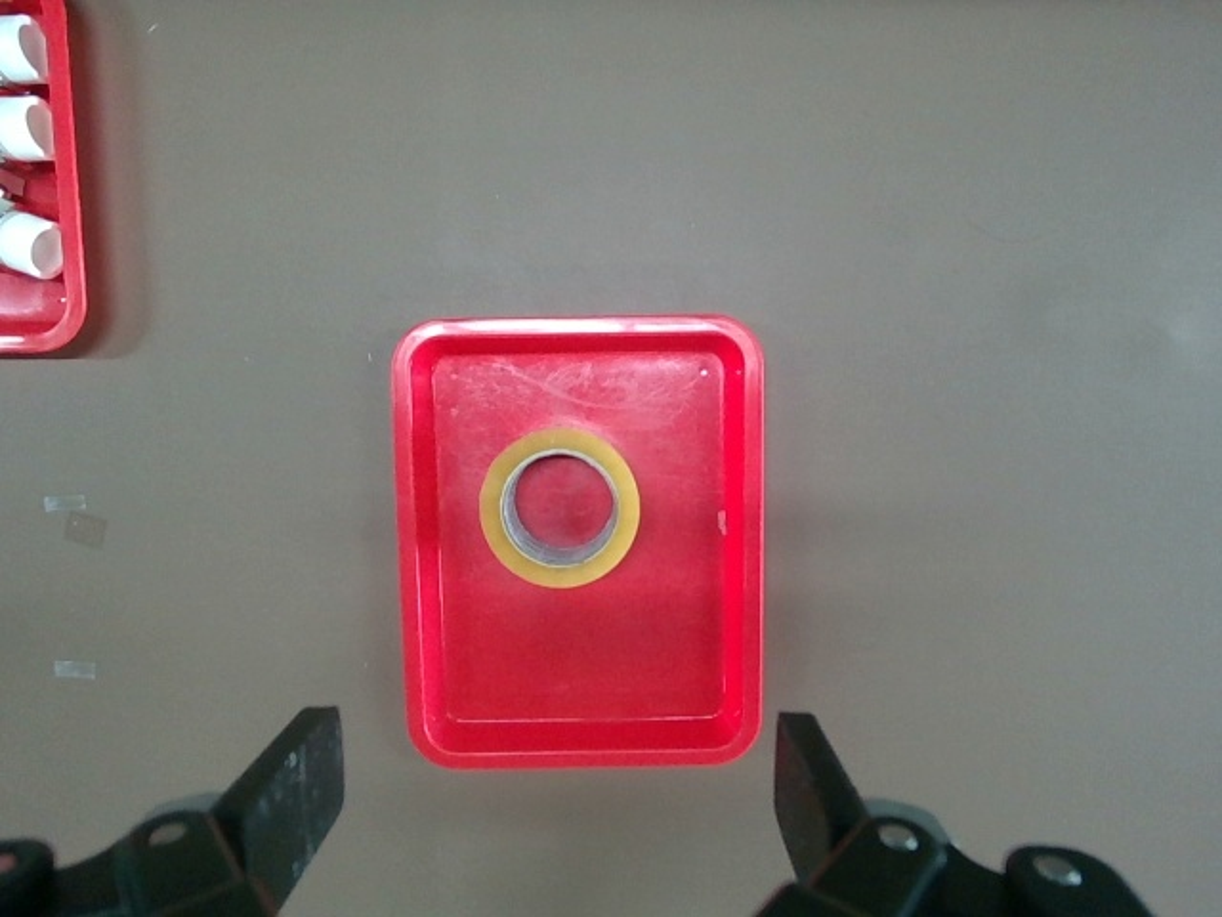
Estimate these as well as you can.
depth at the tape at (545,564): 21 in
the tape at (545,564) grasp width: 4 in
